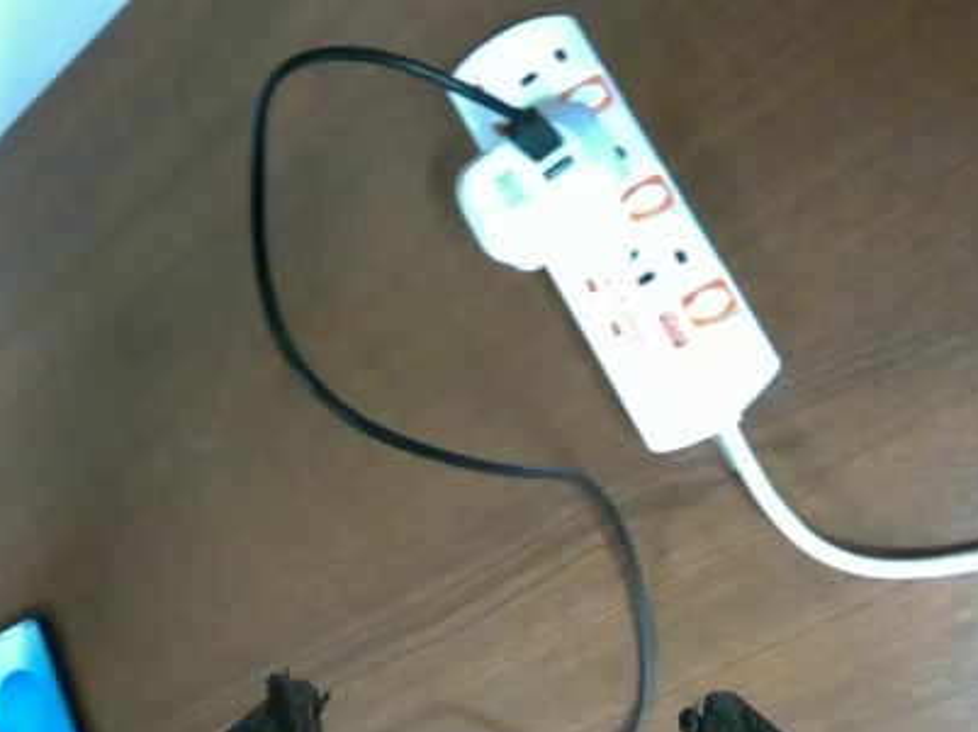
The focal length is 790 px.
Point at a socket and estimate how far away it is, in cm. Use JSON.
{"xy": [655, 300], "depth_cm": 34.3}
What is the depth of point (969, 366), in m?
0.325
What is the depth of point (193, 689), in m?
0.464
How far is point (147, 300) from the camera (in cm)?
47.4
